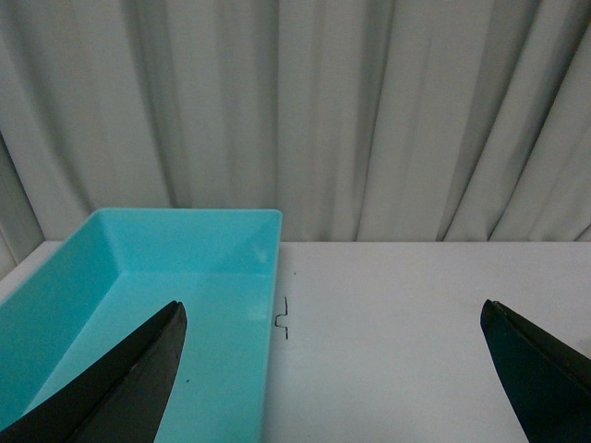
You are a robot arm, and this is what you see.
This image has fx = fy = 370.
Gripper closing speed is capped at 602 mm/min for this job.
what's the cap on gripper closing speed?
The closing speed is capped at 602 mm/min.
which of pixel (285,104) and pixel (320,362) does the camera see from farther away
Pixel (285,104)
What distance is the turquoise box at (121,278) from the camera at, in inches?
20.3 inches
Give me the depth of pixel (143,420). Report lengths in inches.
3.1 inches
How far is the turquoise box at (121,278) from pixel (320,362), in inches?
12.0 inches
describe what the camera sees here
An open turquoise bin sits on the left of a white tabletop in front of a grey curtain, with two dark gripper fingers reaching in from the bottom.
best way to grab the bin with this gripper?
Pinch one wall at the rim
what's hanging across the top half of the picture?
It's a grey curtain with vertical folds.
